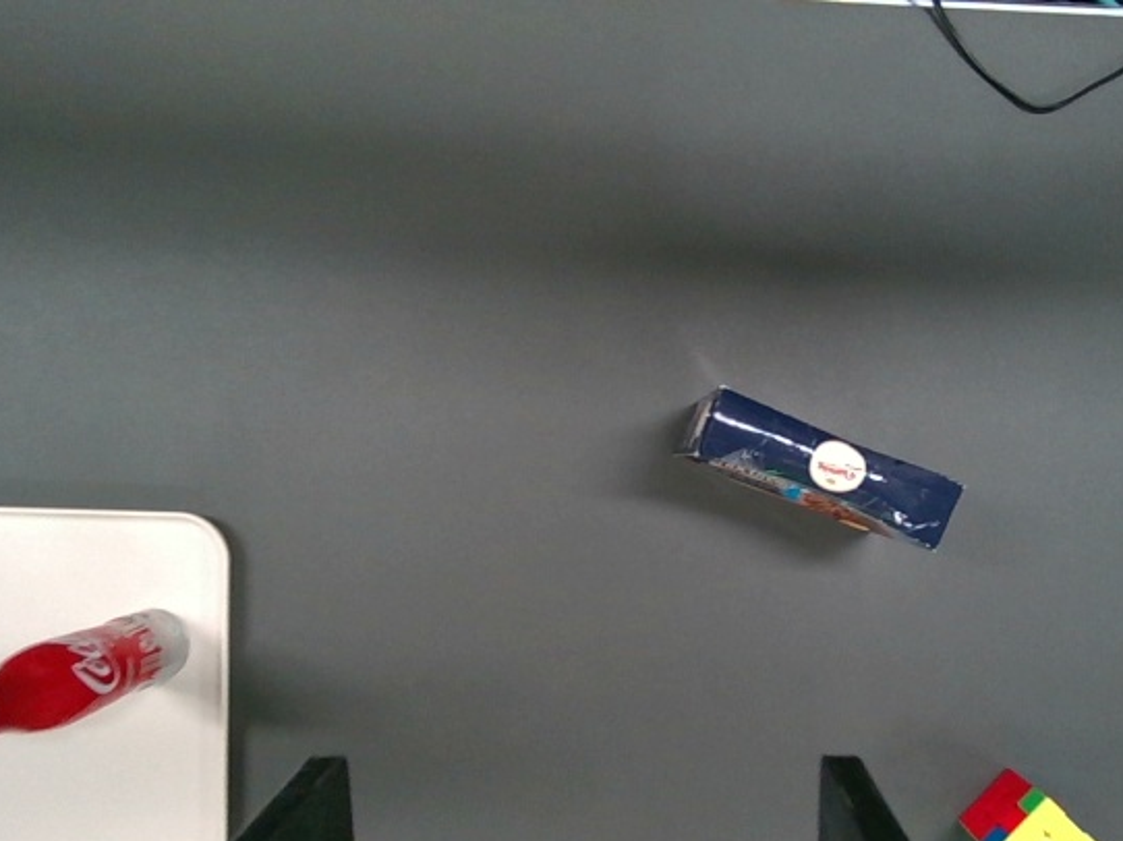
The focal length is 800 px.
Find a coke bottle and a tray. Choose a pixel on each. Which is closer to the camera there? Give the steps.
Coke bottle: at (52, 682), depth ≈ 44.3 cm
Tray: at (94, 798), depth ≈ 57.1 cm
Compare the depths: 44.3 < 57.1
Closer to the camera: coke bottle
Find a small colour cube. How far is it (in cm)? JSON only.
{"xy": [1024, 829], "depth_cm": 53.9}
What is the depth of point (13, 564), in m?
0.564
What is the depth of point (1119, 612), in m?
0.592
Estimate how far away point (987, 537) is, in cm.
58.7
